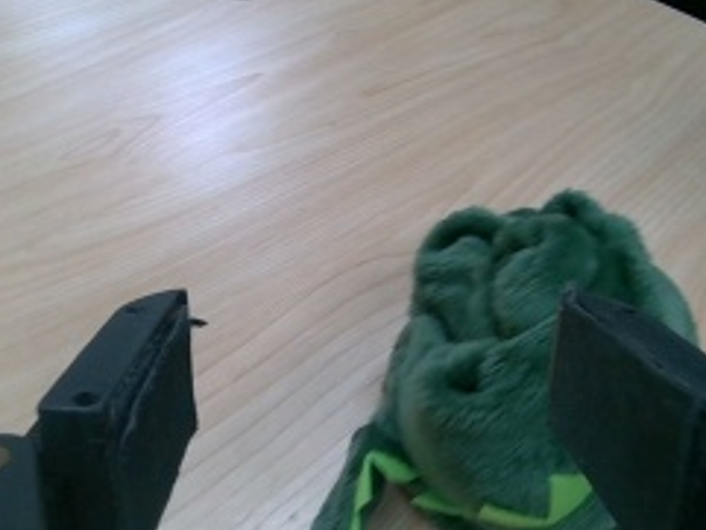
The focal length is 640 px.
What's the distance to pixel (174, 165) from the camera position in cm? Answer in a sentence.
The distance between the lens and pixel (174, 165) is 32.1 cm.

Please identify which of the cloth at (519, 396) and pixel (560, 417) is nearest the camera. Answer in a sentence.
When the cloth at (519, 396) and pixel (560, 417) are compared by distance to the camera, the closer is pixel (560, 417).

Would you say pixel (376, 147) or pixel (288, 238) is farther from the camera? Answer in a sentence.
In this photo, of pixel (376, 147) and pixel (288, 238), the more distant one is pixel (376, 147).

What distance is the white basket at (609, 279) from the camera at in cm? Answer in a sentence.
No white basket in view, so I can't say.

